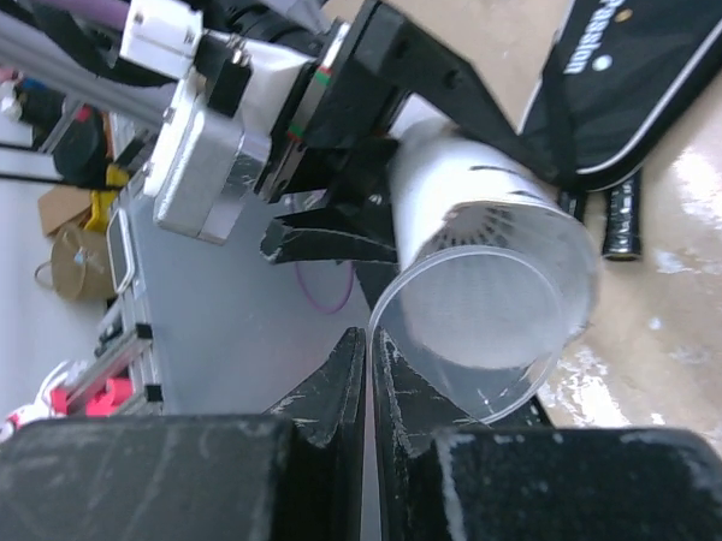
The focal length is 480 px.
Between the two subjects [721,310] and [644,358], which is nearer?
[721,310]

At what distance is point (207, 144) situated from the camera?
13.8 cm

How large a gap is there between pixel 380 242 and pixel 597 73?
261mm

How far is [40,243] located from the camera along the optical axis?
8.313 ft

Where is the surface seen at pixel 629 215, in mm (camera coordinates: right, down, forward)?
(204, -42, 352)

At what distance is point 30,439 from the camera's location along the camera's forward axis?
34 millimetres

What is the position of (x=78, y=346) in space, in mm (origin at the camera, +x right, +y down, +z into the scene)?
(-1392, 378, 2348)

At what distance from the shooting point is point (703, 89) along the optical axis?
33.6 cm

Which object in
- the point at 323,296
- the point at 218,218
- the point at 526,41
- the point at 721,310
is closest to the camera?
the point at 218,218

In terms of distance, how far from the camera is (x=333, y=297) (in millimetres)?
545

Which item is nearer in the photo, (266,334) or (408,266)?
(408,266)

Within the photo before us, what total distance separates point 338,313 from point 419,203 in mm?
367

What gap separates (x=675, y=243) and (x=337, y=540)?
0.380 m

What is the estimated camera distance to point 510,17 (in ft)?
1.560

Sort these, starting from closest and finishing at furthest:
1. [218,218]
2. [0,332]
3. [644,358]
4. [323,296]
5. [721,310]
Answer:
[218,218] < [721,310] < [644,358] < [323,296] < [0,332]

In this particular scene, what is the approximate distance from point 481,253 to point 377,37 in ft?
0.278

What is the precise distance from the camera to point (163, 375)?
2.407 feet

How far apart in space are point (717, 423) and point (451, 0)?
0.483 m

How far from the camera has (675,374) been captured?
0.334m

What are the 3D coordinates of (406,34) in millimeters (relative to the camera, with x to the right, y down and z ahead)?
(16, -84, 168)

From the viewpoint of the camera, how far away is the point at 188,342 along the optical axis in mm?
707

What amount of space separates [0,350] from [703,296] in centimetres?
256.0

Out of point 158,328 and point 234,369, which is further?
point 158,328
